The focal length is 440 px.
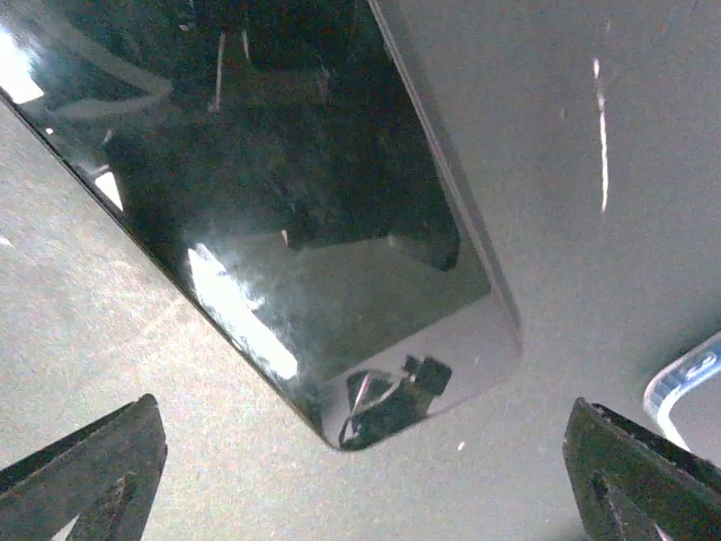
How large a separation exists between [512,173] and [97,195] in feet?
0.340

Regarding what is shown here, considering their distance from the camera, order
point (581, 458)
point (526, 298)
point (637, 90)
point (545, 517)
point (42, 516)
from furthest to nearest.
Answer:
point (545, 517)
point (526, 298)
point (637, 90)
point (581, 458)
point (42, 516)

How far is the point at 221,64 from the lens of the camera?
9.3 centimetres

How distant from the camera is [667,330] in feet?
0.513

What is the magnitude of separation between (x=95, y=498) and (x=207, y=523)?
0.107 m

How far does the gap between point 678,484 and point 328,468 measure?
12.1cm

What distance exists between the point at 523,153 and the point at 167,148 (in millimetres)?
88

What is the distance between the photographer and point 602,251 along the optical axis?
135 mm

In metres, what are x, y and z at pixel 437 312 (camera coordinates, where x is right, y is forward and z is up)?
(0.023, 0.135, -0.012)

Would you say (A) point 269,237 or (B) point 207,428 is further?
(B) point 207,428

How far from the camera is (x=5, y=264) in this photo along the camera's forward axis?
0.107m

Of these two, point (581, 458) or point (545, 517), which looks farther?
point (545, 517)

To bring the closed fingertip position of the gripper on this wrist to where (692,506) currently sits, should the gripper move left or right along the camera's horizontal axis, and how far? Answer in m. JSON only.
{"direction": "right", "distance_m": 0.044}

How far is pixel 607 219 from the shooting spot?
0.130 metres

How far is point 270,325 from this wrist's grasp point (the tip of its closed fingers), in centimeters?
4.5

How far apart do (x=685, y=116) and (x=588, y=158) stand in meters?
0.028

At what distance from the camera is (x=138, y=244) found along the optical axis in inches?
4.31

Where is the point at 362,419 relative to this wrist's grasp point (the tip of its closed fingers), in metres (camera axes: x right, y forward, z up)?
(0.000, 0.056, -0.017)

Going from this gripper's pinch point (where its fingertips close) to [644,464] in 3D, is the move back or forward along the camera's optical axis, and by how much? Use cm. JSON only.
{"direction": "back", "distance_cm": 2.7}

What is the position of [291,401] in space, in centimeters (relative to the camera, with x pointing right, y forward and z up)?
(-2.3, 14.2, -4.1)

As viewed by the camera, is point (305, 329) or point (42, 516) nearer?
point (42, 516)

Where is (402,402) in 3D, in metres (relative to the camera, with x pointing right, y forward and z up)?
(0.014, 0.151, -0.044)

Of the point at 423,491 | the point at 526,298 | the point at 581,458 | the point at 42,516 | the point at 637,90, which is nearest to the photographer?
the point at 42,516

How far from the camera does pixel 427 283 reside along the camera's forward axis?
0.425 feet

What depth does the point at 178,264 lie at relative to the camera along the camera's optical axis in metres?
0.114

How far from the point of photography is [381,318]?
0.435 ft

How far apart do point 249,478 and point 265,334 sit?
0.063 meters
